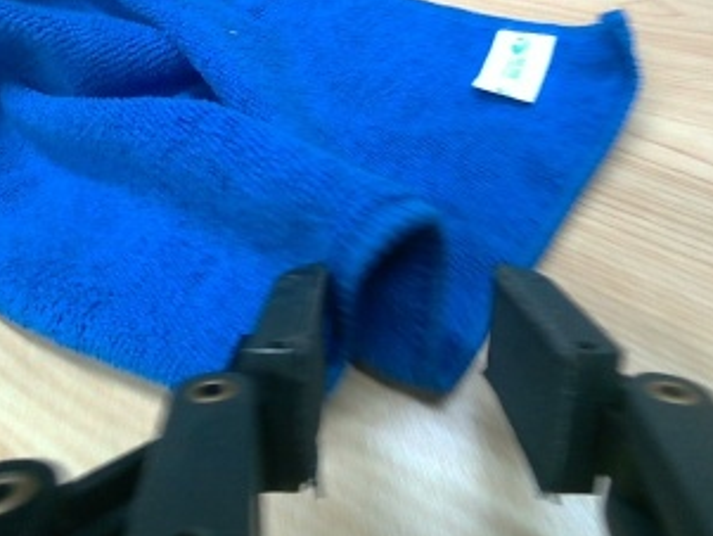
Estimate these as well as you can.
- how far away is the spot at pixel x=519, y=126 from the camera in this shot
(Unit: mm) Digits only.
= 163
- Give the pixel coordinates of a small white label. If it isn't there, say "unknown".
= x=515, y=65
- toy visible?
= No
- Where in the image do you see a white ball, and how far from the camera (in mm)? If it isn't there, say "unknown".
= unknown
